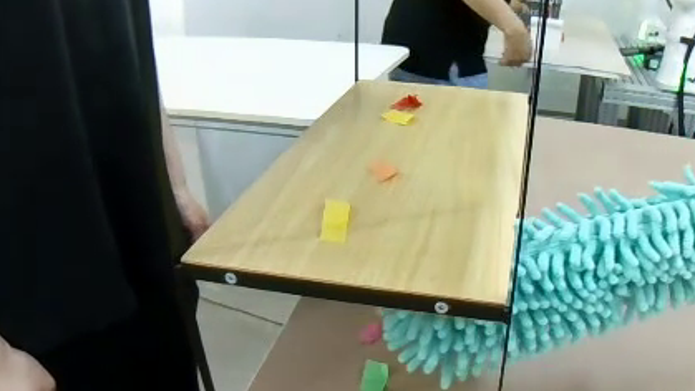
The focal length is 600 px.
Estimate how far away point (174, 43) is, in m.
1.525
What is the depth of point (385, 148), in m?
0.502
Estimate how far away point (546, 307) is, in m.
0.401
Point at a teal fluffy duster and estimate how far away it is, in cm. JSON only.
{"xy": [624, 260], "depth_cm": 39.3}
